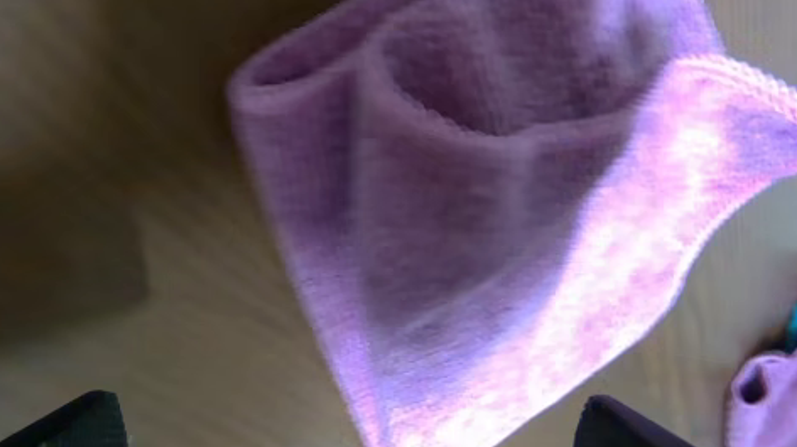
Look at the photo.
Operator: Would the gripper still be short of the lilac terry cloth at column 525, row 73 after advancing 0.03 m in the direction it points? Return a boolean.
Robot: true
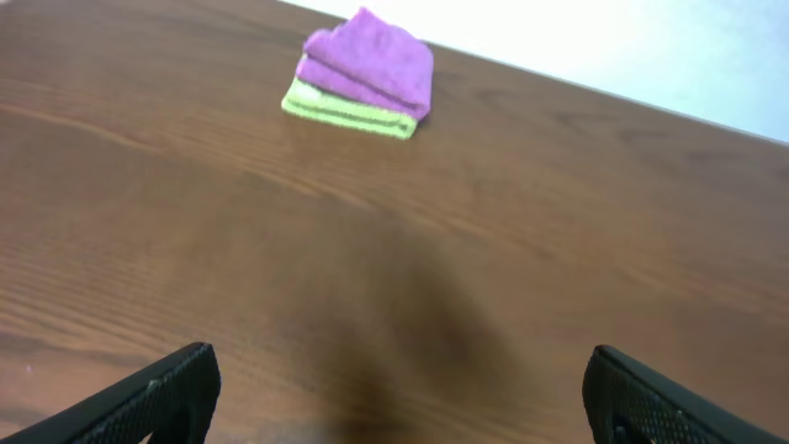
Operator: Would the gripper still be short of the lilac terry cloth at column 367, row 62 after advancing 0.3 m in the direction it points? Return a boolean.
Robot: true
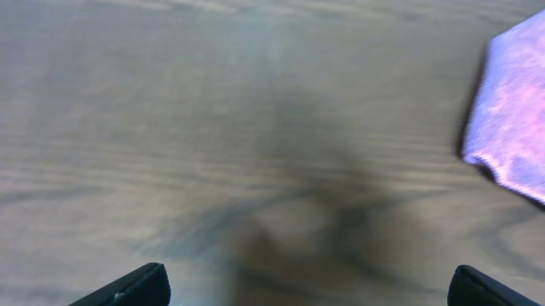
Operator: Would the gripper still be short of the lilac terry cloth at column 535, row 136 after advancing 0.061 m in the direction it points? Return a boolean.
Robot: true
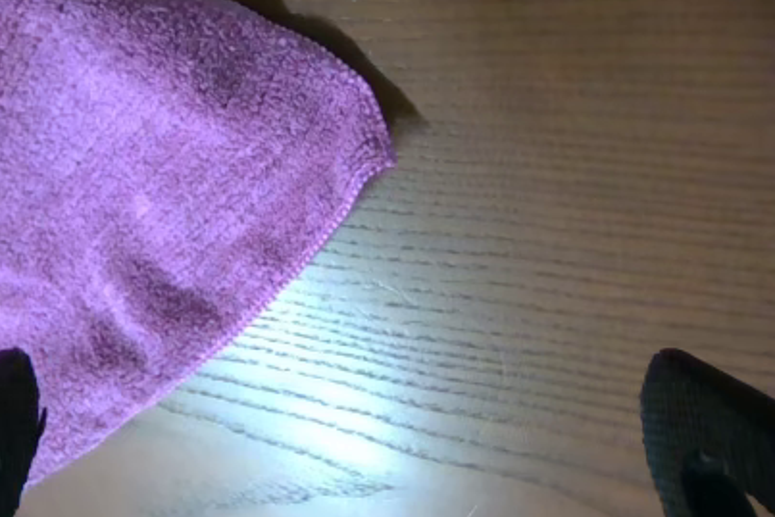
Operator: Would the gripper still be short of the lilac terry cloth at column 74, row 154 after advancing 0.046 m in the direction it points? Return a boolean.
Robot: true
